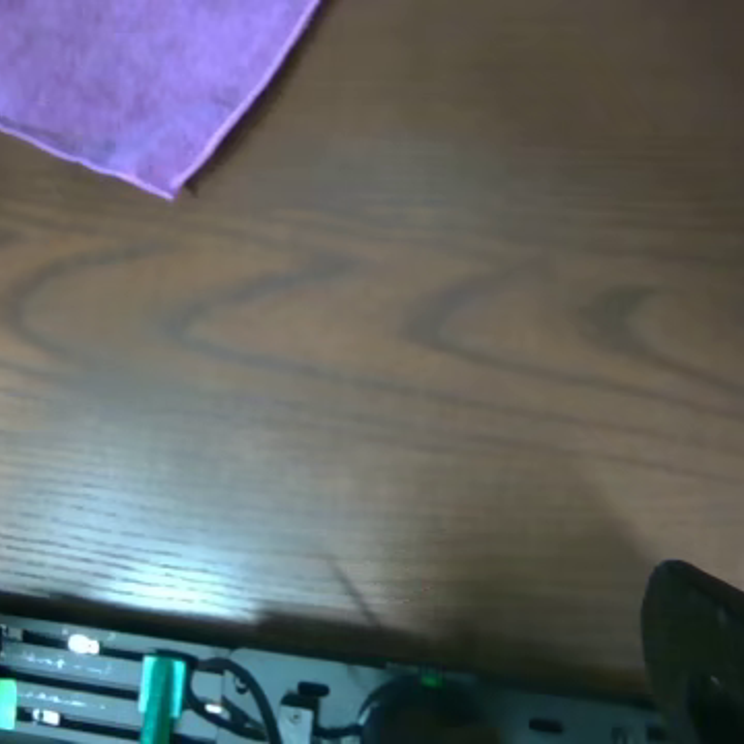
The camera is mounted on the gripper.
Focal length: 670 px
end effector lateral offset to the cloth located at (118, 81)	left by 4.4 inches
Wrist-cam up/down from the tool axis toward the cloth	up
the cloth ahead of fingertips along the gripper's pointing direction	13.6 inches
